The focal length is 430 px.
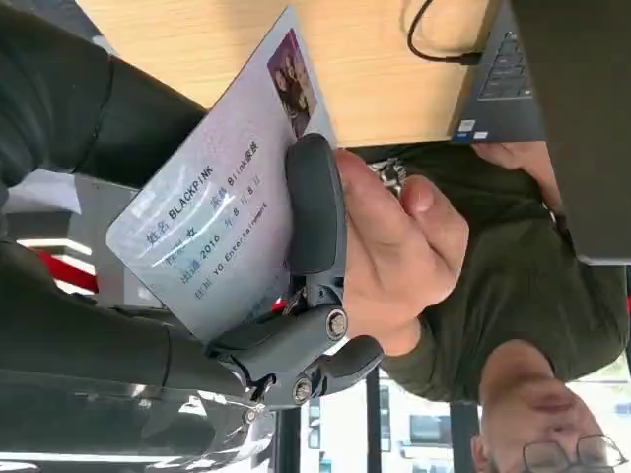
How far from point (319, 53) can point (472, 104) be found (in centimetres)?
19.0

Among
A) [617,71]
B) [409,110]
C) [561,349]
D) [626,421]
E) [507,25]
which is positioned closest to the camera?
[617,71]

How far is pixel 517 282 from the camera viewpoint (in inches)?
27.86

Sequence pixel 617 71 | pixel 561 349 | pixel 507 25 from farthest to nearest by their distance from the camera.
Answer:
pixel 561 349 > pixel 507 25 > pixel 617 71

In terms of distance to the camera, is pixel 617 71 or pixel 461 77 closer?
pixel 617 71

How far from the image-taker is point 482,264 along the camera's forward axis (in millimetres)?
726

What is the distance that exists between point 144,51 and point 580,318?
715mm

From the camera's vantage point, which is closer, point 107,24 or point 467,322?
point 107,24

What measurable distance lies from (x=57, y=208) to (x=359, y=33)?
9.710 feet

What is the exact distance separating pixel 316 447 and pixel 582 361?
8.828 feet

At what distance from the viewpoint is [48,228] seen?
2.79 metres

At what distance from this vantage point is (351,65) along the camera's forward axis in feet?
1.47

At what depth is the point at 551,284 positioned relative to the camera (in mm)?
700

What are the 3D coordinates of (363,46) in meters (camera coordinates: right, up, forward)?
(0.047, 0.186, 0.420)

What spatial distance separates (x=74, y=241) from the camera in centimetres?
282.3

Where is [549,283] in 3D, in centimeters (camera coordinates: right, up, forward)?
(38.1, -7.6, 70.0)

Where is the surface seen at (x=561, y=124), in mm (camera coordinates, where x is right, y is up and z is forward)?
(155, 71, 272)

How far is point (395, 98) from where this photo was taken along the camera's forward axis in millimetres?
497

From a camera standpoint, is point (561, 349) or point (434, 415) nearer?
point (561, 349)

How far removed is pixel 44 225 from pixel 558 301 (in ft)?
10.01

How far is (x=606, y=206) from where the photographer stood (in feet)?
0.80

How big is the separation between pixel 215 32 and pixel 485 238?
1.796ft

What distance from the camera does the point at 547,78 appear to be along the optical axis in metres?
0.29
